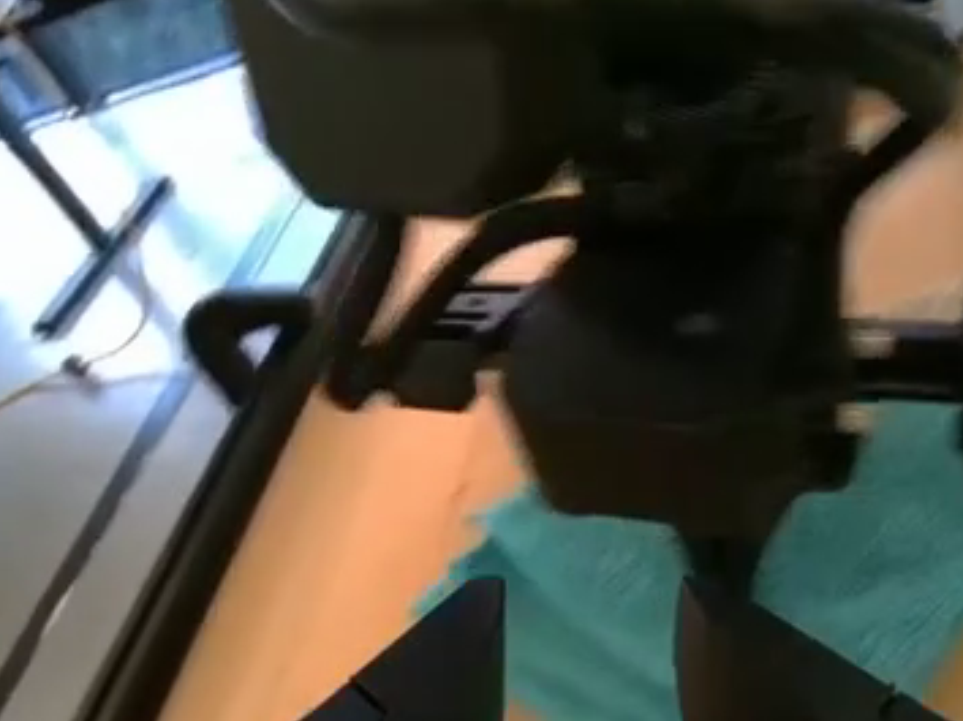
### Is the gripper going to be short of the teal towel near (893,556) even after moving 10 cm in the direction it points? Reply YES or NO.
YES

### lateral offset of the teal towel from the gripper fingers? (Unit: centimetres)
right: 10.5 cm

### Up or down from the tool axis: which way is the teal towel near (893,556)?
down

